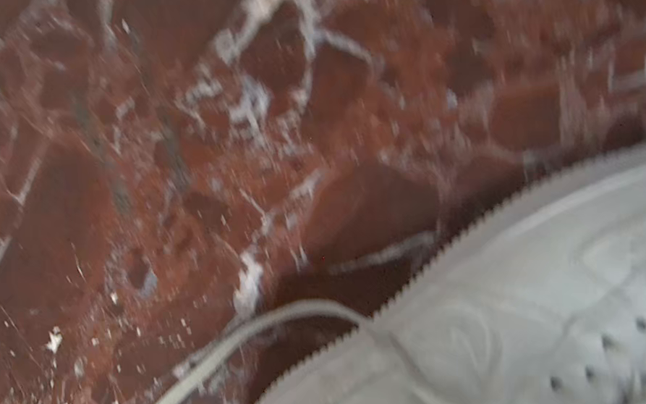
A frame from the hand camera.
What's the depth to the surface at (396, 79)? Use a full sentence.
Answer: The range from the camera to the surface at (396, 79) is 0.282m.
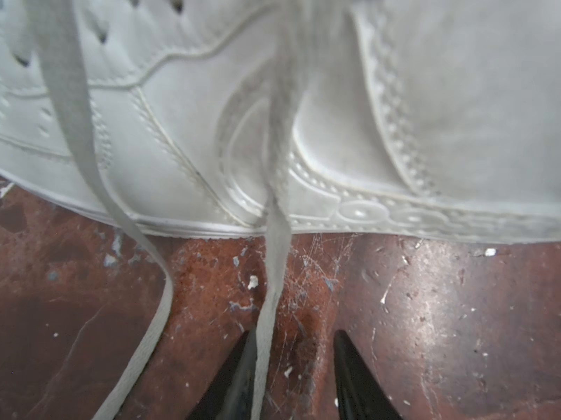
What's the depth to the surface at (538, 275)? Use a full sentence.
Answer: The range from the camera to the surface at (538, 275) is 0.103m.
